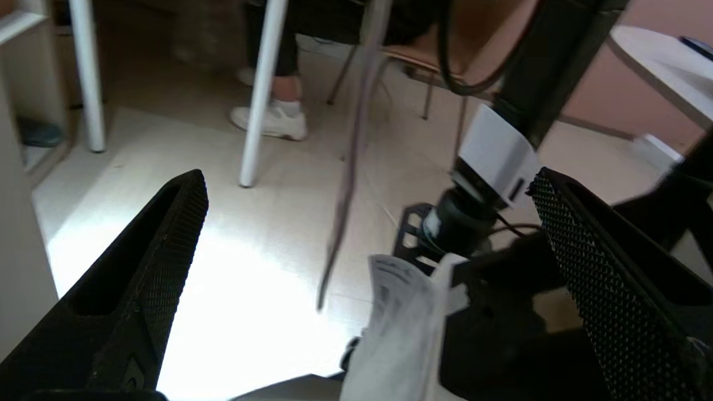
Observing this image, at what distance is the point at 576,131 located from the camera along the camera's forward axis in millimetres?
2583

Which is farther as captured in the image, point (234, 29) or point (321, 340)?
point (234, 29)

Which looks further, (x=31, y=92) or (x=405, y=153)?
(x=405, y=153)

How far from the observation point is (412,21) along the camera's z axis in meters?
1.39

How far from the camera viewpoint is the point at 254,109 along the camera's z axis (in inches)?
47.96

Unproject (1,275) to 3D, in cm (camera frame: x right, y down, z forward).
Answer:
(-39.3, 8.3, 46.1)

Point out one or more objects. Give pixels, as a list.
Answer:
- thin edge-on sign (356,131)

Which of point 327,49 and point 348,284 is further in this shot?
point 327,49

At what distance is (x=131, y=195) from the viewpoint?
1.24 metres

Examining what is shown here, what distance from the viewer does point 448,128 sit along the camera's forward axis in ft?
7.06

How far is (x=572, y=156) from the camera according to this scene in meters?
2.29

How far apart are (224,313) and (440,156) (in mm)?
1210

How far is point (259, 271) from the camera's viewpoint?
119.5 centimetres

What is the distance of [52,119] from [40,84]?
115 mm

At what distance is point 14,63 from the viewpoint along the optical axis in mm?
1095

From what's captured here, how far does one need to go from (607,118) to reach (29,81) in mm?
2770

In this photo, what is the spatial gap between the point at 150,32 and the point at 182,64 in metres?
0.27

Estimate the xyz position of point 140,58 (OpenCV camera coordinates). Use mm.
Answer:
(-887, -581, 1744)
